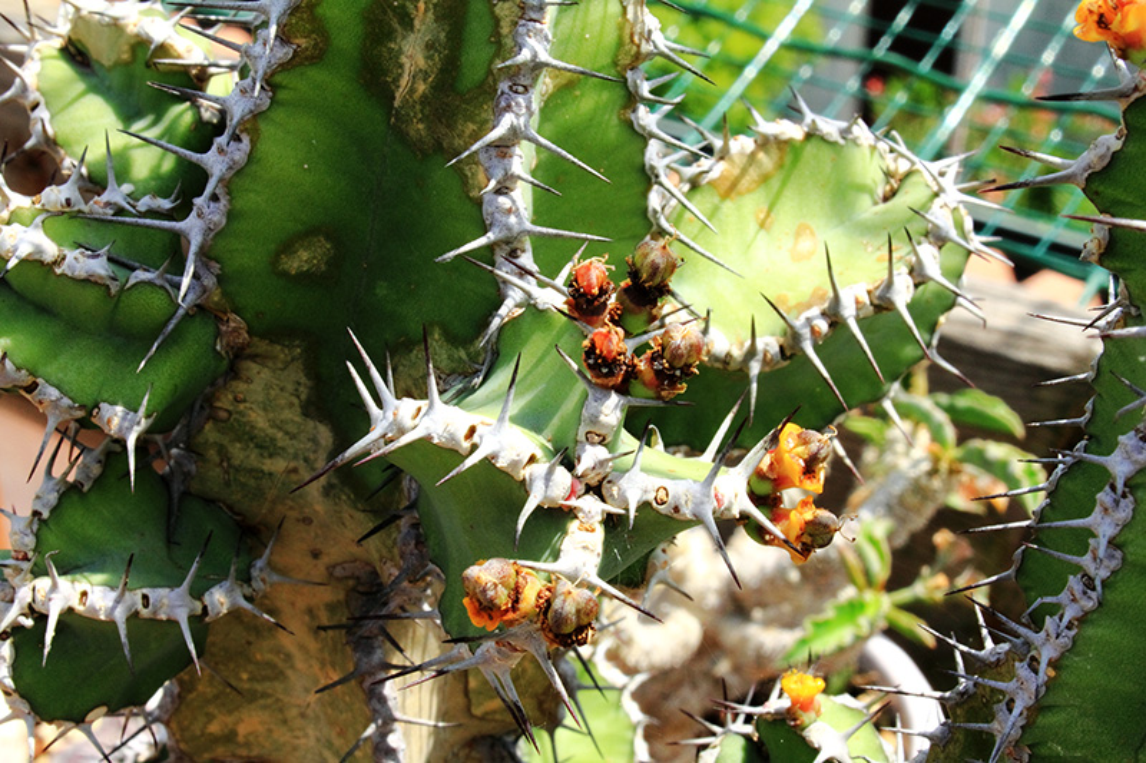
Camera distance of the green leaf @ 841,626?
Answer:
584mm
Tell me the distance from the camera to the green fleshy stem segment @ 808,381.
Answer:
425mm
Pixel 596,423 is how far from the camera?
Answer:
334mm
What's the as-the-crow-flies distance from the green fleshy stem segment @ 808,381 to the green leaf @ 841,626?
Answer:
184mm
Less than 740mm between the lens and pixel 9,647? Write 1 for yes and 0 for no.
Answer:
1
